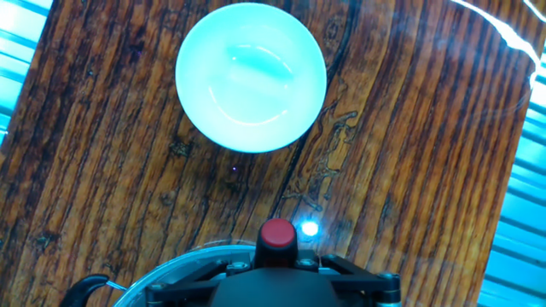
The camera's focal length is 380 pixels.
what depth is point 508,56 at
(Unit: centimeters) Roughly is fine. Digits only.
52
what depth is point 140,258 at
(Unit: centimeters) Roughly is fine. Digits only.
45
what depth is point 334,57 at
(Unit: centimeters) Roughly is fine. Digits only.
49
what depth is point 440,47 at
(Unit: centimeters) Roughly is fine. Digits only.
51
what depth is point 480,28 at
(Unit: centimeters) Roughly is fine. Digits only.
52
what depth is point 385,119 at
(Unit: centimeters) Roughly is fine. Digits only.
50
